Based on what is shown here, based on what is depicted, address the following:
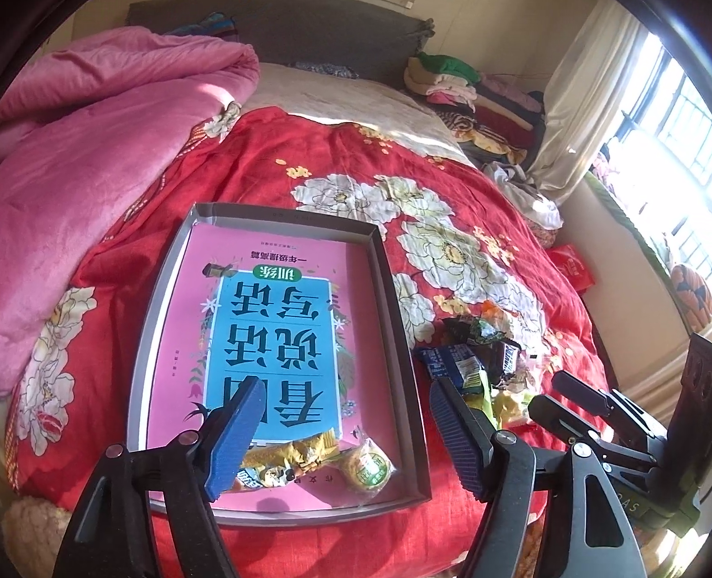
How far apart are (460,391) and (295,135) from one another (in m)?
0.533

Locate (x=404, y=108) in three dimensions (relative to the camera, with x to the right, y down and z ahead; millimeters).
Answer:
(213, -798, 1044)

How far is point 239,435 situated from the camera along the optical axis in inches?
3.29

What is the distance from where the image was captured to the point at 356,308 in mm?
293

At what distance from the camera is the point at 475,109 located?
136.0cm

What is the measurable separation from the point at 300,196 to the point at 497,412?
1.201ft

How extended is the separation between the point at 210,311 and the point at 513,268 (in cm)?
47.4

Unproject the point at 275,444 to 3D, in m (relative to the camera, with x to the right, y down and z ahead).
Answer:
(-0.063, 0.121, 0.188)

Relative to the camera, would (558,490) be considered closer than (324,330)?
Yes

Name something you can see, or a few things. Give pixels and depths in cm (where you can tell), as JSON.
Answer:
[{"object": "grey tray", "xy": [397, 314], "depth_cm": 27.0}, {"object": "pink quilt", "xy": [82, 145]}, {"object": "yellow snack packet", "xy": [291, 460], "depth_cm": 16.6}, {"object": "round green-labelled snack", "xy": [367, 467], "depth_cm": 17.6}]

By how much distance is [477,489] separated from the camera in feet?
0.201

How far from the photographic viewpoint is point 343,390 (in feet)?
0.770

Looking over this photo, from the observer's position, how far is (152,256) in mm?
226

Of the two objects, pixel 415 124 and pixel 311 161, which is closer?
pixel 311 161

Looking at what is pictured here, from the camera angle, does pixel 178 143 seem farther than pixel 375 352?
Yes

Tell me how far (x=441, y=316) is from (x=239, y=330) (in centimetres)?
22.1

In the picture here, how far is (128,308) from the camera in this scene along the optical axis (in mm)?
212

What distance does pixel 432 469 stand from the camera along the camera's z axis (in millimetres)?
210
